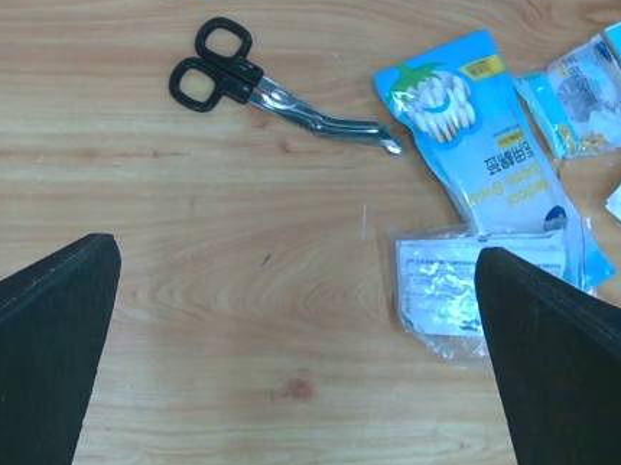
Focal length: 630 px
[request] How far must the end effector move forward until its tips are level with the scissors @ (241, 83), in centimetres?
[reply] The along-axis distance from the fingertips to the scissors @ (241, 83) works out to 20.5 cm.
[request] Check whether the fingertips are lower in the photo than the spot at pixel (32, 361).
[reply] No.
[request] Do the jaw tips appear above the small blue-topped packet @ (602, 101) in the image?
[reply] No.
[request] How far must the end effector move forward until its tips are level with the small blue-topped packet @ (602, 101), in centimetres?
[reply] The along-axis distance from the fingertips to the small blue-topped packet @ (602, 101) works out to 21.5 cm.
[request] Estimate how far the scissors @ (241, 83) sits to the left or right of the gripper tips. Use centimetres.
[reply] The arm's lateral step to align the jaws with the scissors @ (241, 83) is 3.7 cm to the left.
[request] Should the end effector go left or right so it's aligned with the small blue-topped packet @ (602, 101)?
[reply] To reach the small blue-topped packet @ (602, 101), the hand has to go right.
